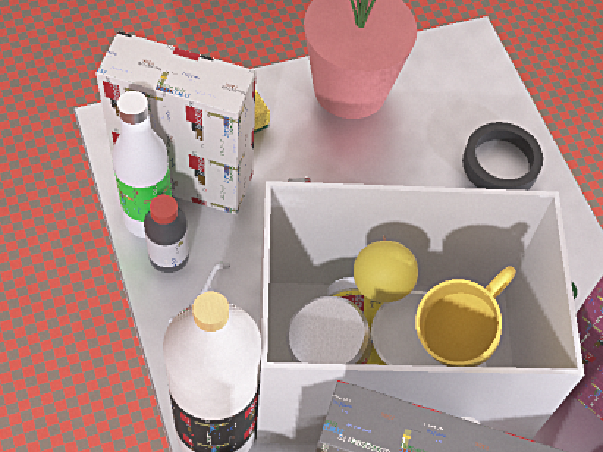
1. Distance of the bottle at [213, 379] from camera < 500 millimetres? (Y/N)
N.
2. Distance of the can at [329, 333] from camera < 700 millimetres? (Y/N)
N.
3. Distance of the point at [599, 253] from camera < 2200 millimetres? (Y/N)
Y.
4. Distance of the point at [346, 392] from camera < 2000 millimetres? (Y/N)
Y.
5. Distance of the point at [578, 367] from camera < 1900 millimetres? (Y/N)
Y.
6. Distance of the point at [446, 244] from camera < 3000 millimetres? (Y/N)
Y.
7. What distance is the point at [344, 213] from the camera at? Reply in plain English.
The point at [344, 213] lies at roughly 1064 millimetres from the camera.
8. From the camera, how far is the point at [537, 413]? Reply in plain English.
Seen from the camera, the point at [537, 413] lies at a depth of 1027 millimetres.
